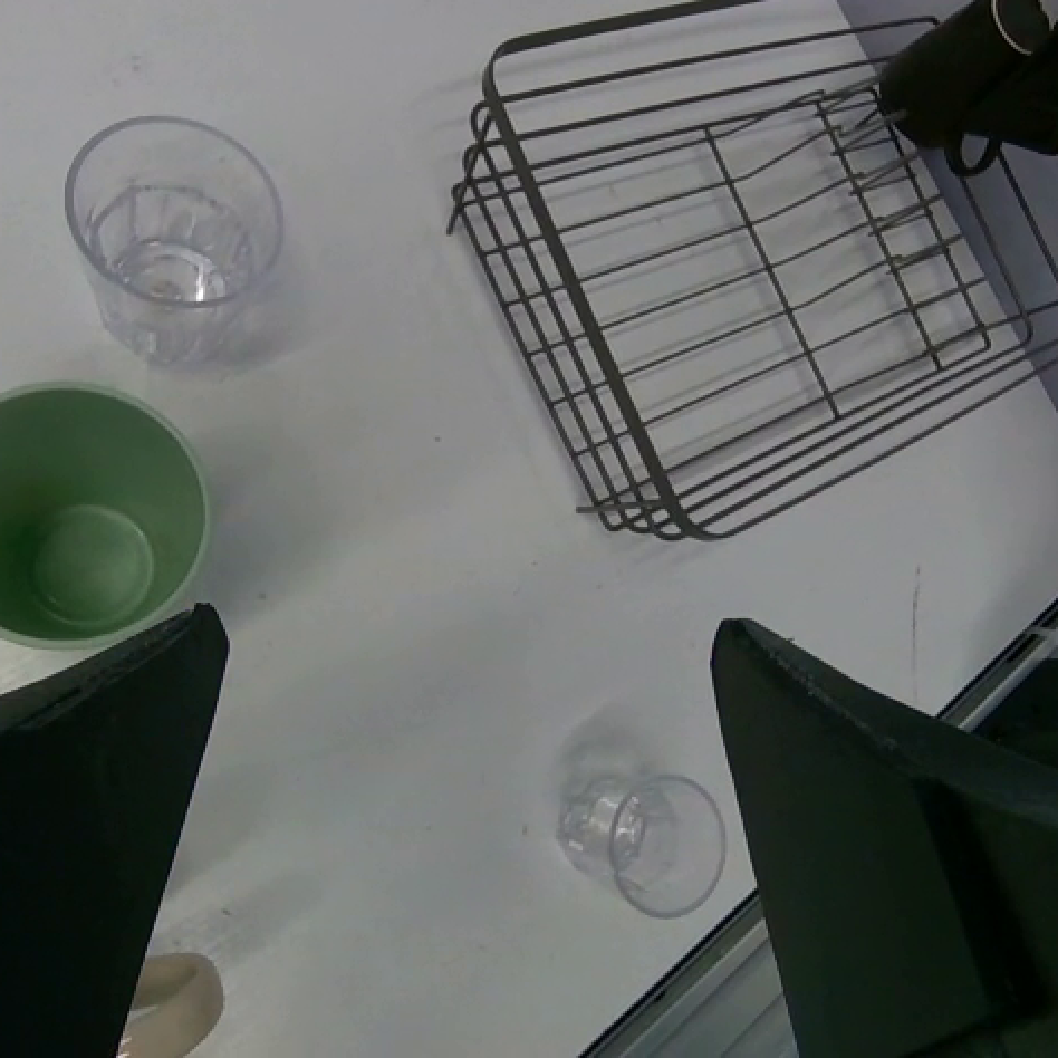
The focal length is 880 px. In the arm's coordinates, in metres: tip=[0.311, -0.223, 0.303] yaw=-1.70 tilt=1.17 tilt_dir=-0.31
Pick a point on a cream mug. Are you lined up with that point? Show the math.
Cream mug: pixel (177, 992)
Spot straight below the gripper: (243, 702)
Gap right in the image ≈ -0.027 m
Gap up in the image ≈ -0.098 m
Image right, in the arm's axes = (cos(yaw), sin(yaw)) = (cos(-1.70), sin(-1.70)) = (-0.129, -0.992)
Image up, in the arm's axes = (-sin(yaw), cos(yaw)) = (0.992, -0.129)
Move = gap right × image right + gap up × image up = -0.027 × (-0.129, -0.992) + (-0.098) × (0.992, -0.129) = (-0.094, 0.039) m
Goal = tip + move = (0.311, -0.223) + (-0.094, 0.039) = (0.217, -0.184) m
Distance to move = √((-0.094)² + 0.039²) = 0.102 m
Lined up (within 0.02 m)? 0.102 ≥ 0.02, so no
